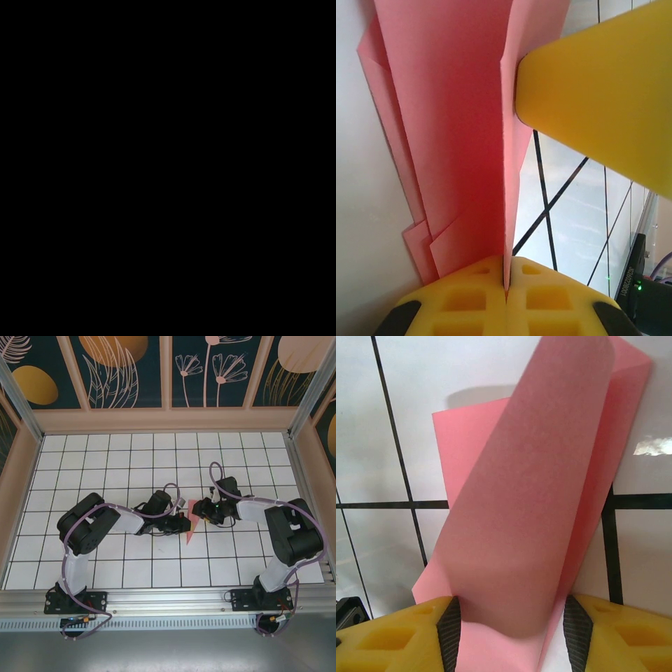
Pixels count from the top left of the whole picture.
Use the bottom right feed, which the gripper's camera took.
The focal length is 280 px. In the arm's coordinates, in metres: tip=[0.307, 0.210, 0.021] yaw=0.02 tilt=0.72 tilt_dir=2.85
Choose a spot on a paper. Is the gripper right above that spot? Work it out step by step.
Paper: pixel (529, 497)
Spot straight below the gripper: (513, 609)
Offset right in the picture ≈ 0.009 m
Offset up in the picture ≈ 0.041 m
Picture right, in the arm's axes = (cos(yaw), sin(yaw)) = (cos(0.02), sin(0.02)) = (1.000, 0.020)
Picture up, in the arm's axes = (-sin(yaw), cos(yaw)) = (-0.020, 1.000)
Move = offset right · picture right + offset up · picture up = 0.009 · (1.000, 0.020) + 0.041 · (-0.020, 1.000) = (0.008, 0.041) m
Goal = tip + move = (0.307, 0.210) + (0.008, 0.041) = (0.315, 0.251) m
Distance to move = √(0.008² + 0.041²) = 0.042 m
Lined up (within 0.02 m)? 0.042 ≥ 0.02, so no
